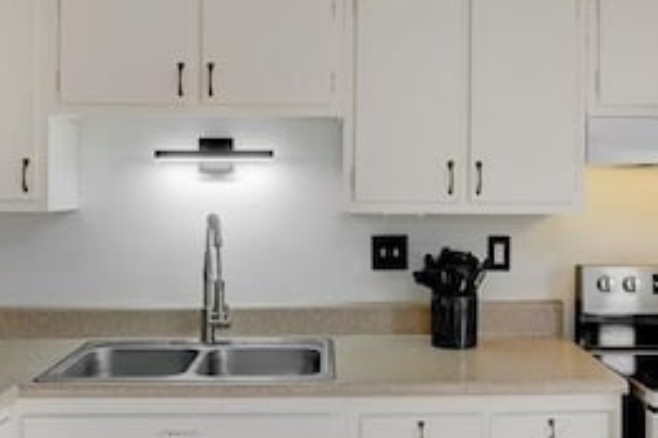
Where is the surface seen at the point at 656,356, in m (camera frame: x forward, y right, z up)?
(2.98, 1.04, -0.43)

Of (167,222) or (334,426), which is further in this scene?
(167,222)

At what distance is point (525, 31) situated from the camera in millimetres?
2829

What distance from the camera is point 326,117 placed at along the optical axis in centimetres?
290

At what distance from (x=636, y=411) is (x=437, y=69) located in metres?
1.14

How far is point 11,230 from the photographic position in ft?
10.4

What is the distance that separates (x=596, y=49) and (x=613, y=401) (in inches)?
41.2

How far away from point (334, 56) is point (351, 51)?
56 mm

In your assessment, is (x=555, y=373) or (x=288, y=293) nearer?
(x=555, y=373)

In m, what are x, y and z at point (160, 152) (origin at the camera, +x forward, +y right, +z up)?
(3.12, -0.55, 0.22)

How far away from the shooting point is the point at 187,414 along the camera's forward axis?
256 cm

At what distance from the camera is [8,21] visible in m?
2.84

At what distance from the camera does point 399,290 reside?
3199 millimetres

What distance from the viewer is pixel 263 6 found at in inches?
111

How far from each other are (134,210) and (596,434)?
63.7 inches

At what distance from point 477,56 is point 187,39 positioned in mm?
872

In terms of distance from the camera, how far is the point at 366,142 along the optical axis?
2850 mm

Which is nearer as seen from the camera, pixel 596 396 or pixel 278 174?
pixel 596 396

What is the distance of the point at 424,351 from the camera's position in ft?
9.75

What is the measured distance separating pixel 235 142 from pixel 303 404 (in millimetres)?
986

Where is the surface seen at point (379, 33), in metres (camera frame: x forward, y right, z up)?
(2.83, 0.15, 0.56)
